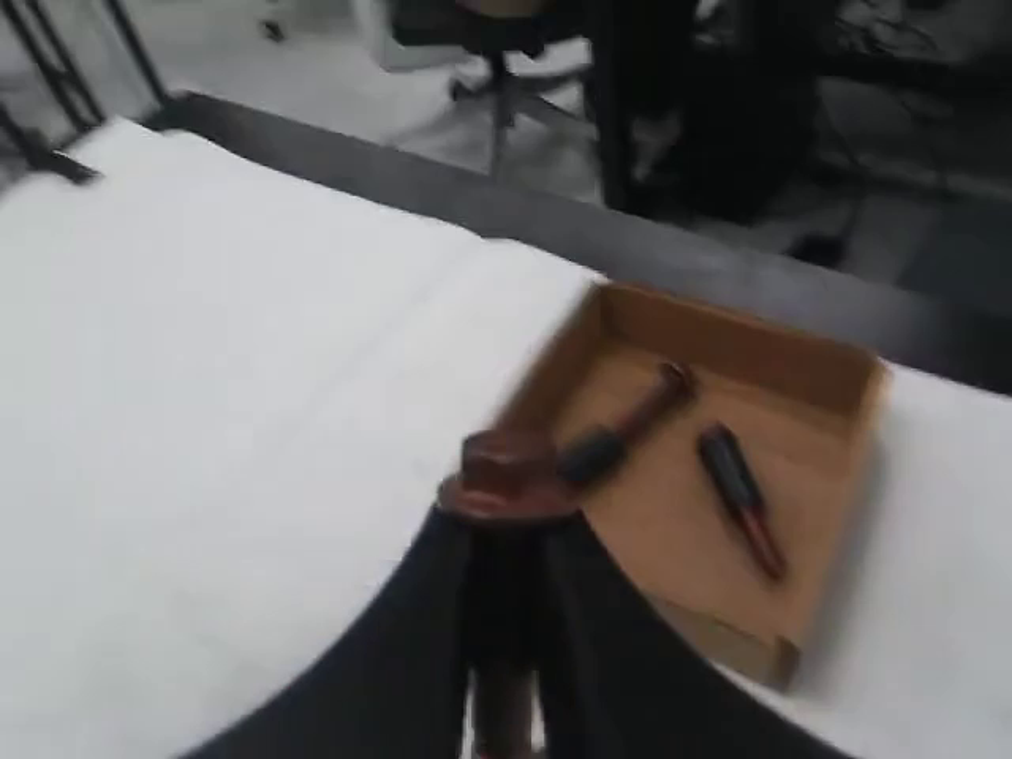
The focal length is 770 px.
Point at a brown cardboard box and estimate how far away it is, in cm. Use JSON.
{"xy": [796, 394], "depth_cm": 40.4}
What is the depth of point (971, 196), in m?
1.597
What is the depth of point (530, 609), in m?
0.106
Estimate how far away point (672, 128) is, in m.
1.678
